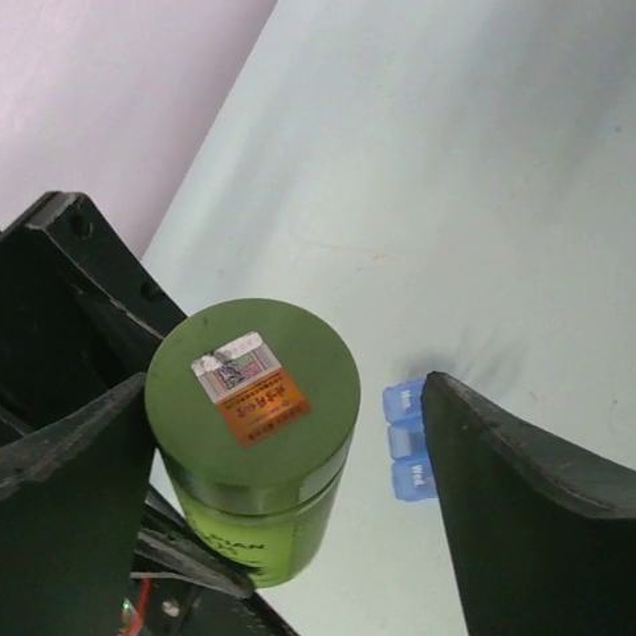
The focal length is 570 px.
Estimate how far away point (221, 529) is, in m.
0.144
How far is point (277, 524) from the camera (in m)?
0.136
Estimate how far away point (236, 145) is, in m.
0.730
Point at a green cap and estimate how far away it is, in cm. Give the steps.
Location: (255, 345)
Endpoints: (253, 300), (253, 513)
Size in the image = 513 − 300 = 213 px
Physical size ≈ 5.0 cm
Depth = focal length × physical size / size in the image = 570 × 5.0 / 213 = 13.4 cm
